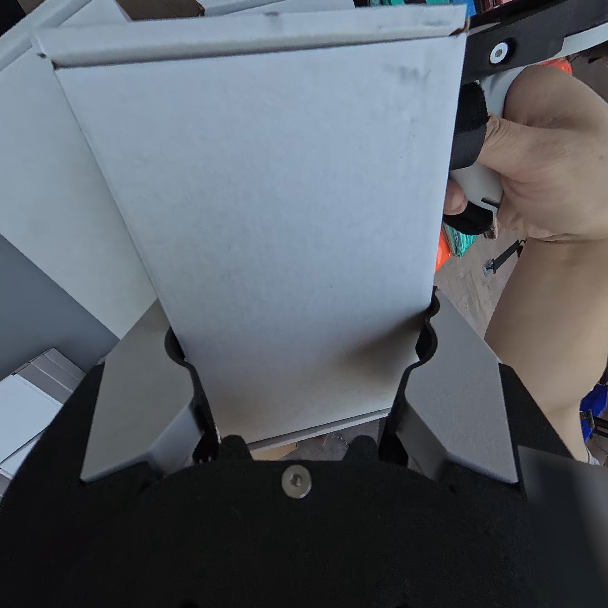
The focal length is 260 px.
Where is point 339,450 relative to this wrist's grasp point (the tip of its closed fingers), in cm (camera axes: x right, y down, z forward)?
(12.1, 51.3, 71.4)

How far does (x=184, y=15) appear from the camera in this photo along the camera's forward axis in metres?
1.227

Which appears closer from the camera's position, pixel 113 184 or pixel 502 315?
pixel 113 184

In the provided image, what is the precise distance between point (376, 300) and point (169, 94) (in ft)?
0.290

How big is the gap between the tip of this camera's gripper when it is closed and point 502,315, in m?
0.169

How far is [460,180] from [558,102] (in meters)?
0.049

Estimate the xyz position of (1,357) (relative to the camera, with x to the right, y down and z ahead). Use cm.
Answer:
(-62.7, 11.2, 52.9)

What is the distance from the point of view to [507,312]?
0.648ft

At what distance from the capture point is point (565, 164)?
0.387 feet

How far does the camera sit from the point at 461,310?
96.96 inches

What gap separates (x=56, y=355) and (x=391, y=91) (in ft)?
2.470

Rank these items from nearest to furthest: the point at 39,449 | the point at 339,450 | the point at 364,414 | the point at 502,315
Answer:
the point at 39,449
the point at 364,414
the point at 502,315
the point at 339,450

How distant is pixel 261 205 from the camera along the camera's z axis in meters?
0.078

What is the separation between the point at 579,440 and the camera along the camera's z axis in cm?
24.4

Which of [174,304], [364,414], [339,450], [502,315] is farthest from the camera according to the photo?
[339,450]

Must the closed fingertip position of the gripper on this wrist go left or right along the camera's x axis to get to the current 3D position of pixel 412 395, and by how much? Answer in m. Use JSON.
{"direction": "right", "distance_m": 0.031}

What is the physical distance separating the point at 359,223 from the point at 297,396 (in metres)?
0.081

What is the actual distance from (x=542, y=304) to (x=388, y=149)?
17.2 cm

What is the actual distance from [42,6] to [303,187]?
0.363 ft

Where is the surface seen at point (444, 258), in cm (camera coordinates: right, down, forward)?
(47.3, -15.2, 85.9)

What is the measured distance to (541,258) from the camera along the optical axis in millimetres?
173

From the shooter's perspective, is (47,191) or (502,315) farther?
(502,315)

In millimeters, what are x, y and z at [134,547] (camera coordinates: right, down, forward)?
(-28, 40, 42)

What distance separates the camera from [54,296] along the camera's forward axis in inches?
21.80

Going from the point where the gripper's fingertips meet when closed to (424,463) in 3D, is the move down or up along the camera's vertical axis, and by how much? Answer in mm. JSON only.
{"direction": "down", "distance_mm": 54}

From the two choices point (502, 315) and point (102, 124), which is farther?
point (502, 315)

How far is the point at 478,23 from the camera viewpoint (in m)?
0.124
